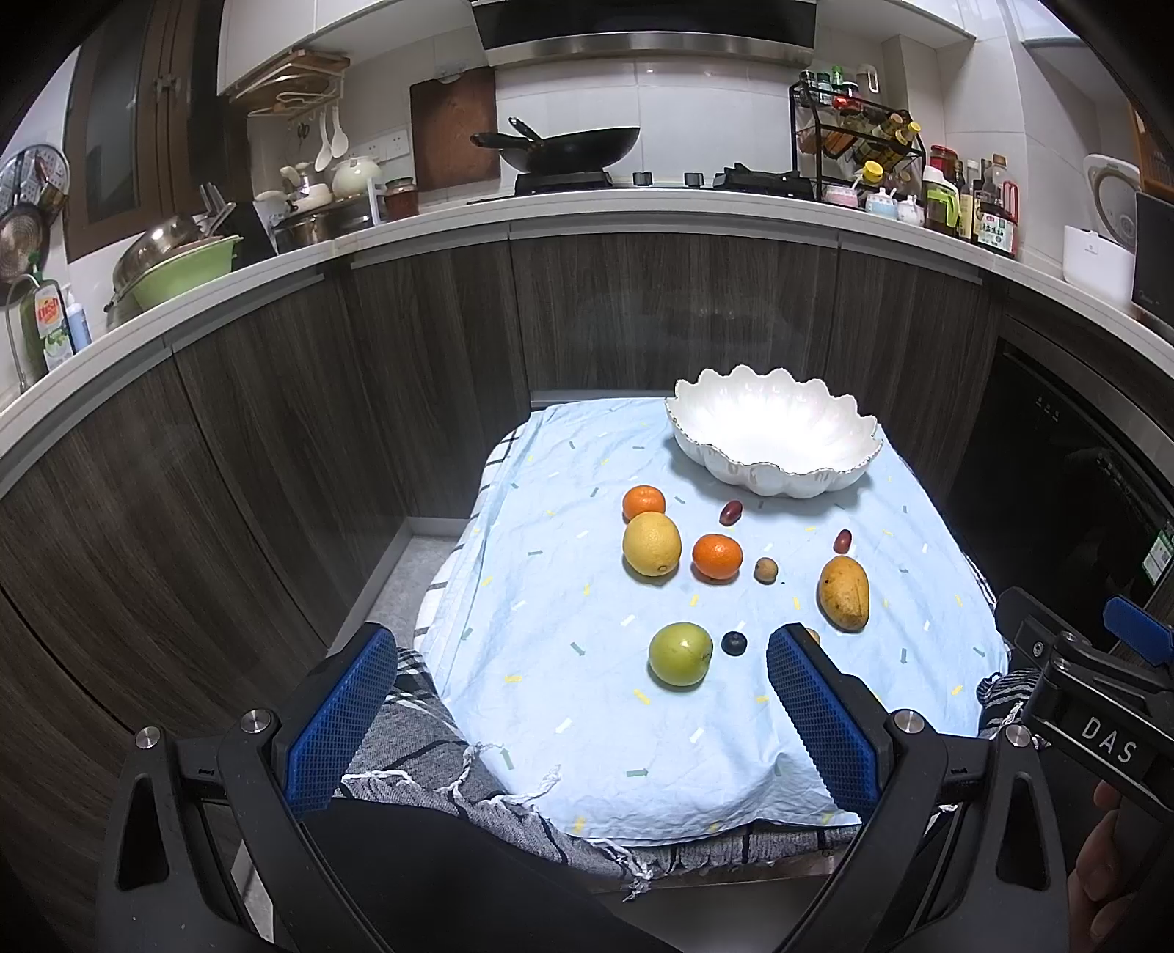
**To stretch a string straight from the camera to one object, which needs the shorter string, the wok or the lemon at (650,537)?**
the lemon

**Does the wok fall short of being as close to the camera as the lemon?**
yes

